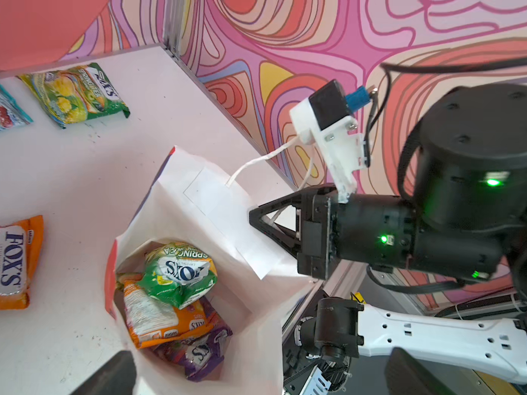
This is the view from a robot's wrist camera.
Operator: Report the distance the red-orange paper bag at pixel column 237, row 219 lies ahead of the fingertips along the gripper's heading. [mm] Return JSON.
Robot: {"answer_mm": 203}
